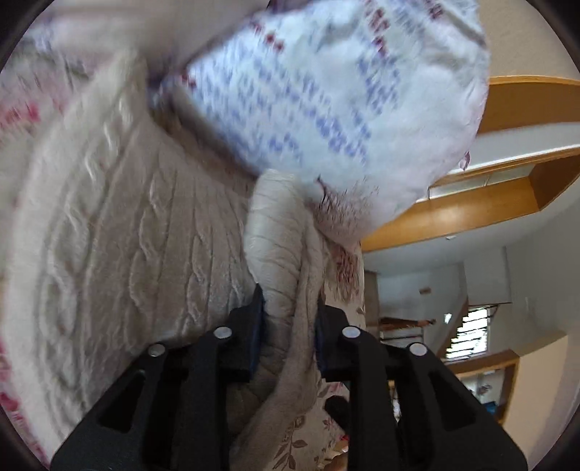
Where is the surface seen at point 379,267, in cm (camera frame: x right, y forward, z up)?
(163.5, 378.7, -55.8)

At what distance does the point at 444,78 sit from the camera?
5.98 inches

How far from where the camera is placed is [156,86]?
124 mm

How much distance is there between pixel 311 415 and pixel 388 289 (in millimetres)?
4798

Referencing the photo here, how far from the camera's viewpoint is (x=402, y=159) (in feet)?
0.74

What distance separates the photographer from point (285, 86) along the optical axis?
0.443 feet

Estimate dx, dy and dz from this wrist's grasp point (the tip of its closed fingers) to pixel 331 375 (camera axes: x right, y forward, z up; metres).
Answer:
(0.015, -0.066, -0.013)

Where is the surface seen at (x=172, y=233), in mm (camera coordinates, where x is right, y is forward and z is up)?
(-49, 85, 2)

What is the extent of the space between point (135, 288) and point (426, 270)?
198.31 inches

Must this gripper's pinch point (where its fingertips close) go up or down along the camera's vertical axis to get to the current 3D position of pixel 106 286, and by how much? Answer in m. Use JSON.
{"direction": "up", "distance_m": 0.018}

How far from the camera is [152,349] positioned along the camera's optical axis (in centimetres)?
6.1

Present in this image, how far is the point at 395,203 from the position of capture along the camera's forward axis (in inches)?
11.77

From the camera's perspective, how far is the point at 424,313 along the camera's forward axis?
12.606 ft

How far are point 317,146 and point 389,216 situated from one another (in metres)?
0.20

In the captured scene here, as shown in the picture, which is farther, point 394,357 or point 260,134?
point 260,134

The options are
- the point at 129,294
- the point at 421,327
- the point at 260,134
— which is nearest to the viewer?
the point at 129,294

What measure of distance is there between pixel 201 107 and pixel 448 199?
1.71 m

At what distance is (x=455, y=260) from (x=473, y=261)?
502mm

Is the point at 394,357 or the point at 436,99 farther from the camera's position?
the point at 436,99

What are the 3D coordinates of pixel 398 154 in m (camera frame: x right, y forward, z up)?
(0.123, 0.217, 0.093)

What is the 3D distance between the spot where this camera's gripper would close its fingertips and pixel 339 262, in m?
0.28

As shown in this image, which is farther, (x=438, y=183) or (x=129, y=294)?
(x=438, y=183)

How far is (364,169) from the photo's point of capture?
0.22 m

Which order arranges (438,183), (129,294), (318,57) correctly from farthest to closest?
(438,183)
(318,57)
(129,294)

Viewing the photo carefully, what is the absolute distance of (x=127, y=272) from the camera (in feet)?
0.20

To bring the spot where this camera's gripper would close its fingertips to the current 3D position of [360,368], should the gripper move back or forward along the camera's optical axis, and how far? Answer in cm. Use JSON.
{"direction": "back", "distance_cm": 7.4}

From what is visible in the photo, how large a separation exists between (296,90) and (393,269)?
4.34 meters
